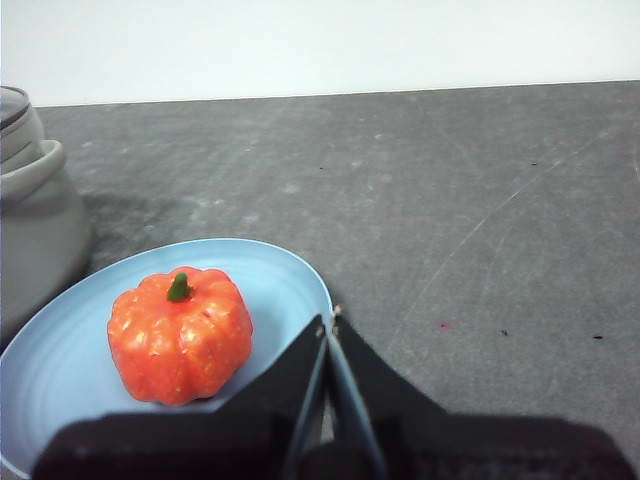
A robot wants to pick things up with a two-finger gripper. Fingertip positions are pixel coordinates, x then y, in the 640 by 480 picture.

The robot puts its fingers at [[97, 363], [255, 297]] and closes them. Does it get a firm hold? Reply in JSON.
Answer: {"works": true}

